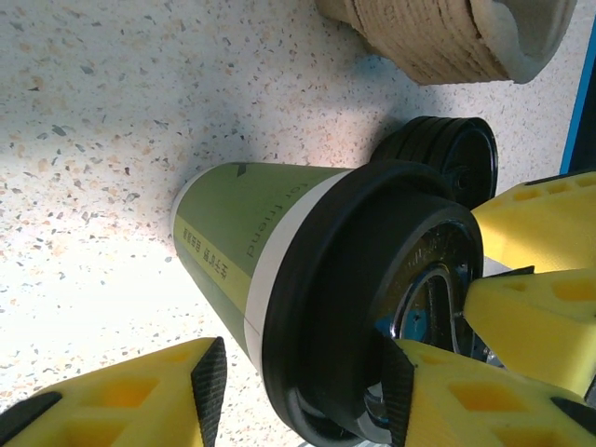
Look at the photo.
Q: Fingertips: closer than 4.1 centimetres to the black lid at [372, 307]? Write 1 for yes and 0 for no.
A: 1
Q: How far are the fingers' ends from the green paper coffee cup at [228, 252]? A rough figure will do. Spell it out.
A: Four centimetres.
